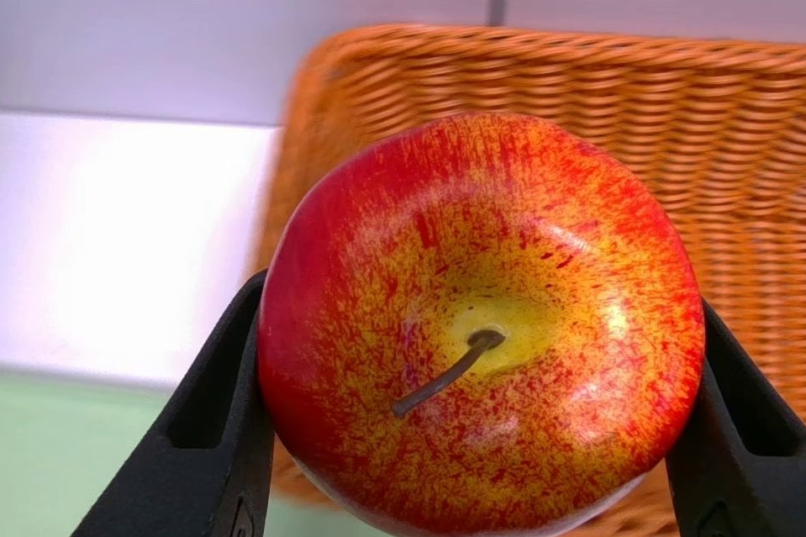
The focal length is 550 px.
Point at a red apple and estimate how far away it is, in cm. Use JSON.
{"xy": [480, 229], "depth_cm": 7.3}
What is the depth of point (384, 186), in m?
0.075
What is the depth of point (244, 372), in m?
0.087
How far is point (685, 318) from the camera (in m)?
0.078
